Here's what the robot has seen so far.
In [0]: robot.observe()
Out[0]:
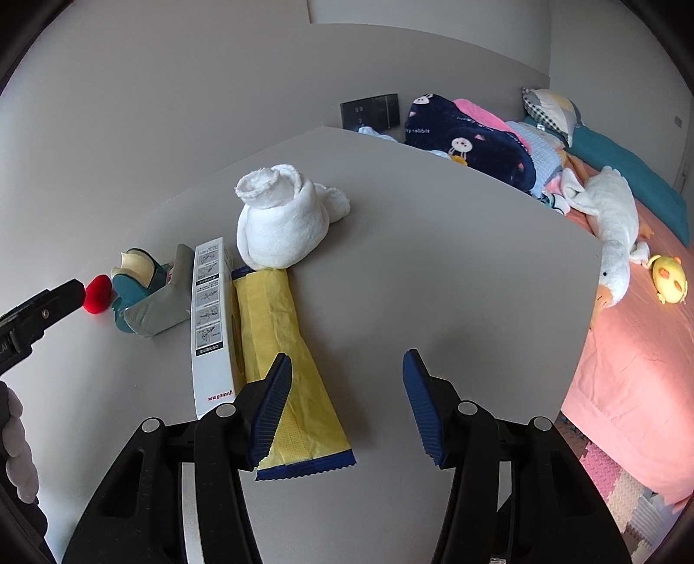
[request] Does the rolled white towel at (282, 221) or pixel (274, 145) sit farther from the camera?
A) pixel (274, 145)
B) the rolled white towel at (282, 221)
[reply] A
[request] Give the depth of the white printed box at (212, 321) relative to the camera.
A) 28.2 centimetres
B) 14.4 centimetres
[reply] B
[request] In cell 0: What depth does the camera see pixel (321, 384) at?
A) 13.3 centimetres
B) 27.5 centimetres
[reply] A
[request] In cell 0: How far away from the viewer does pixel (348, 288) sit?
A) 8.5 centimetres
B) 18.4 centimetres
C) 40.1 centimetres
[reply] B
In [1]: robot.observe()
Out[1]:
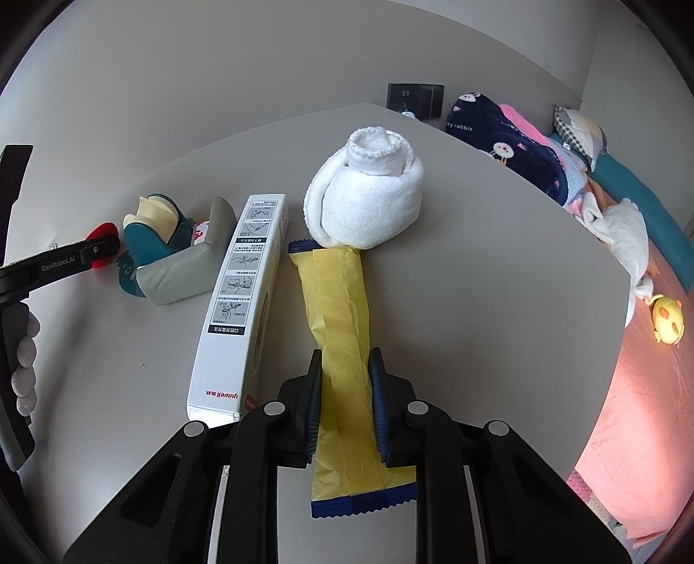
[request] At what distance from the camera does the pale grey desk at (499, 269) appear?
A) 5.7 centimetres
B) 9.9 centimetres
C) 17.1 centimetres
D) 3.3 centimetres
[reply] C
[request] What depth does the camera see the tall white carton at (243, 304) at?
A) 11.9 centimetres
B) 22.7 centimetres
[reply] A
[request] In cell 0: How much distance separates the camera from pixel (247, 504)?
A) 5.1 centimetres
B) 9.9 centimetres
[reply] B
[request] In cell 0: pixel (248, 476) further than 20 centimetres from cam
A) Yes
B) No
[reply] B
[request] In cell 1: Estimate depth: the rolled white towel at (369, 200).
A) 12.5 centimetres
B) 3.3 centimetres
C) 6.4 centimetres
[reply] A
